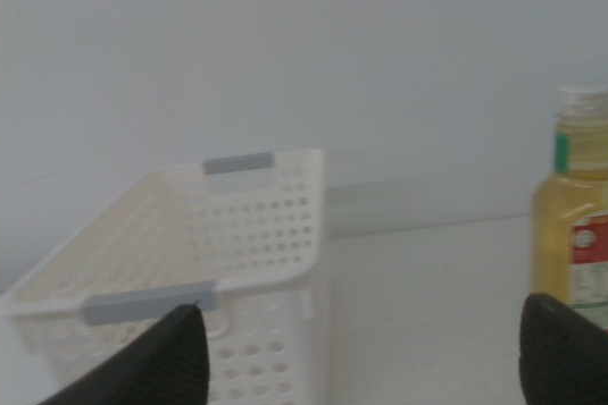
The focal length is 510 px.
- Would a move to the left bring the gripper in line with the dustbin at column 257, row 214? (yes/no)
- yes
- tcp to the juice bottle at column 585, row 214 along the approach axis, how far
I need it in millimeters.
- 188 millimeters or so.
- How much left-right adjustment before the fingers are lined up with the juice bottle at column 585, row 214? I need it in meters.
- About 0.141 meters to the right, I think.
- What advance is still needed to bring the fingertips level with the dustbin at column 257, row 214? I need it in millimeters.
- 401 millimeters along the approach axis.
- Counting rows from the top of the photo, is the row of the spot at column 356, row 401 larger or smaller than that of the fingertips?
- The row number is larger for the spot at column 356, row 401.
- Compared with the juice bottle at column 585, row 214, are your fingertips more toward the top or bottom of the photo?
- The fingertips are nearer the bottom of the photo than the juice bottle at column 585, row 214.
